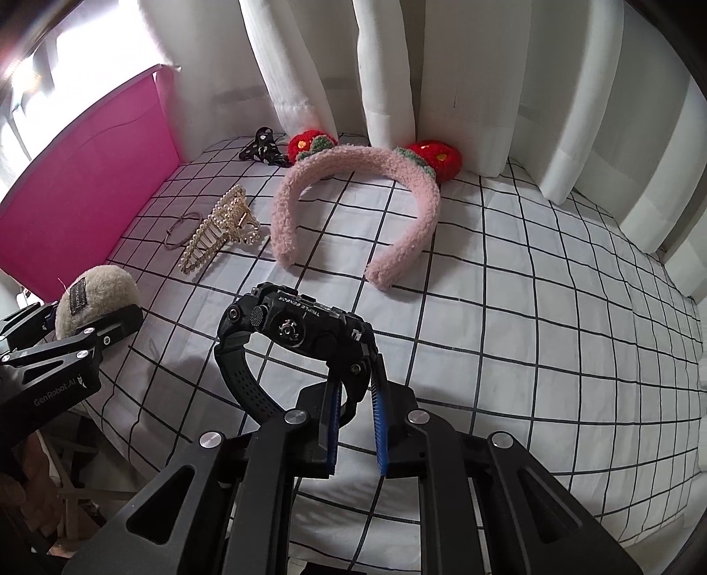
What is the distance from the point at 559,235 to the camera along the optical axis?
218 millimetres

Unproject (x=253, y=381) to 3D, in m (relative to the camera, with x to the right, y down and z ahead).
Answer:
(-0.046, 0.036, 0.114)

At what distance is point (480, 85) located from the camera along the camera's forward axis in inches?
6.94

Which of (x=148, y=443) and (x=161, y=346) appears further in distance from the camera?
(x=161, y=346)

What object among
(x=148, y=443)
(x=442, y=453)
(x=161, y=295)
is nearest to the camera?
(x=442, y=453)

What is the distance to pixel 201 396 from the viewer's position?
161 mm

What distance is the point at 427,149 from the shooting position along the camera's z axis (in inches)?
9.26

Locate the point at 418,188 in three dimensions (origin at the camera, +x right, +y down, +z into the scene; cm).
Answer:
(5.8, -10.4, 22.9)

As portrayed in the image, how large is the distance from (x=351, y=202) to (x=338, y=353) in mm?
184

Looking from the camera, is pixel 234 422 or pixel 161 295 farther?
pixel 161 295

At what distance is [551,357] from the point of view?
0.161 m

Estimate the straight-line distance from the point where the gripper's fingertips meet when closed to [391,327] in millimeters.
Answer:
62

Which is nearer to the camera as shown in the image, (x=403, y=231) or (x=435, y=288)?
(x=435, y=288)

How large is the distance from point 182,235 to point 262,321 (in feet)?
0.755

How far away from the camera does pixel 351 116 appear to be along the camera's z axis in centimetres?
30.3

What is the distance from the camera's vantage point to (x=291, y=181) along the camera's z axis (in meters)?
0.225

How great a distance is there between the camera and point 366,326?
0.369 ft

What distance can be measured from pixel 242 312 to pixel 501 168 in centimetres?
30.6

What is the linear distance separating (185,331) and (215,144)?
34.9 centimetres

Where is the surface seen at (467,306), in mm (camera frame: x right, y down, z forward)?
(82, 3, 187)

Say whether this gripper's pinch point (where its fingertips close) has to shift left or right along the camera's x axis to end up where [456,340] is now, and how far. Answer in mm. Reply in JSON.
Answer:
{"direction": "right", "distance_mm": 68}

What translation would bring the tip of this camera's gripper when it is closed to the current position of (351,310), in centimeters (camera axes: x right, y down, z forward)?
(-0.4, -3.0, 6.1)

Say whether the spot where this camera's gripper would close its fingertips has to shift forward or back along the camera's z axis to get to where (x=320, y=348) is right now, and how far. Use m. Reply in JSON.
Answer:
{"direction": "back", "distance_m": 0.032}

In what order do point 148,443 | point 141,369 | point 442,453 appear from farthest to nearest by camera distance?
point 141,369
point 148,443
point 442,453

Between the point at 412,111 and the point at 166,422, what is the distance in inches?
13.87

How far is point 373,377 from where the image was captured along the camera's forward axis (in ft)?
0.340

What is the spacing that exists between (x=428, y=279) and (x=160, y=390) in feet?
0.743
